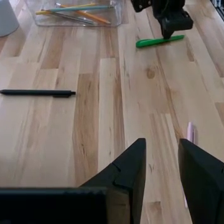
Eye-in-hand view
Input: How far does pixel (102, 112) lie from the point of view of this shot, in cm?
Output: 38.1cm
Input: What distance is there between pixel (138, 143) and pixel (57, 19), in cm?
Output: 57.3cm
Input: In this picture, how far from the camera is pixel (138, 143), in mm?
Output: 97mm
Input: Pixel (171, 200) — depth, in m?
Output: 0.279m
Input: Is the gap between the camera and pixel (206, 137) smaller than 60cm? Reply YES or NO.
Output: YES
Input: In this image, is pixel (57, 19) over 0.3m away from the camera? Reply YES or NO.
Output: YES
